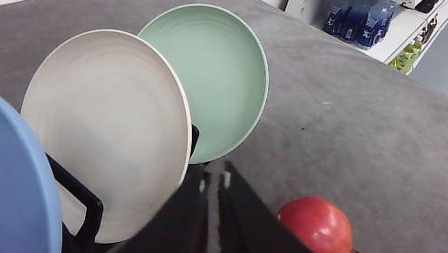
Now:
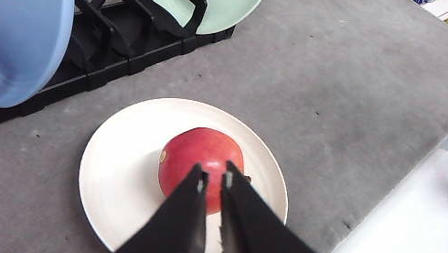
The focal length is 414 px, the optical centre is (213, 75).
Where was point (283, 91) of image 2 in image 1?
hidden
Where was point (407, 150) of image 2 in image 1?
out of view
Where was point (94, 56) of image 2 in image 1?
[78, 232]
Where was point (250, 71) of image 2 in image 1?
hidden
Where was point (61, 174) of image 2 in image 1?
out of view
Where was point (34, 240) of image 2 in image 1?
out of view
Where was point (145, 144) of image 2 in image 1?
out of view
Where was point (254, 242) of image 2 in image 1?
on the gripper
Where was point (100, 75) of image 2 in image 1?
out of view
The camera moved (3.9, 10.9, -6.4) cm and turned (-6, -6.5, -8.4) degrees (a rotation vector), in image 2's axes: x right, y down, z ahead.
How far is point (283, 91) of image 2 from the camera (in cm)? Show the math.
Same point in image 1: hidden, so can't triangulate
Estimated depth ≈ 58.1 cm
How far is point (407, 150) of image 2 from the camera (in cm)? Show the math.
Same point in image 1: out of view, so can't triangulate
Estimated depth ≈ 56.2 cm
